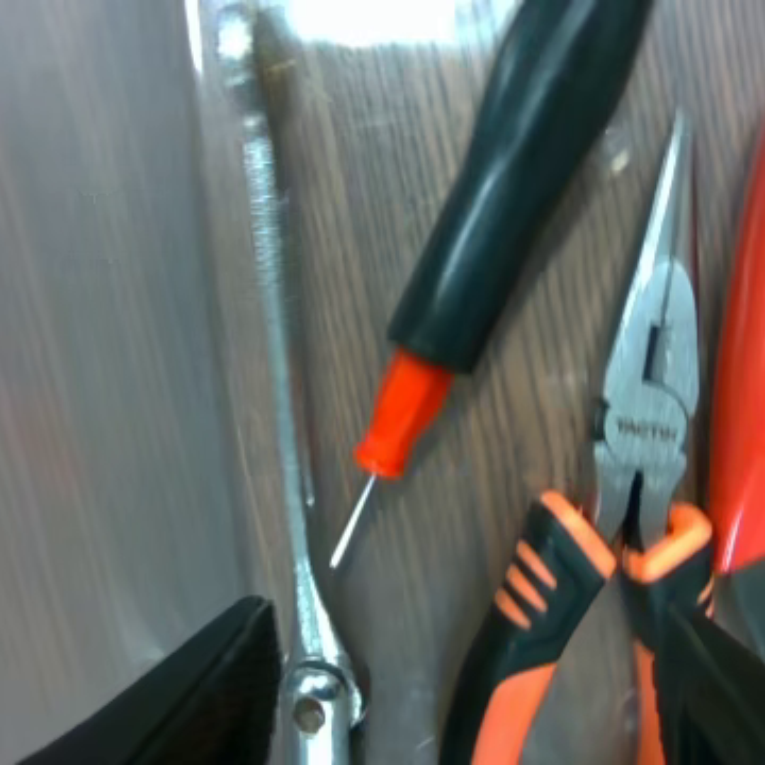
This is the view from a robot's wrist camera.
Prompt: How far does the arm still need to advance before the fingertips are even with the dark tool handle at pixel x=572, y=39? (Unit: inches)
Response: 2.3

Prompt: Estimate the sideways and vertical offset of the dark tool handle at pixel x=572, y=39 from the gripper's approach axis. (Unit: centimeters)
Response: 1.8 right, 7.5 up

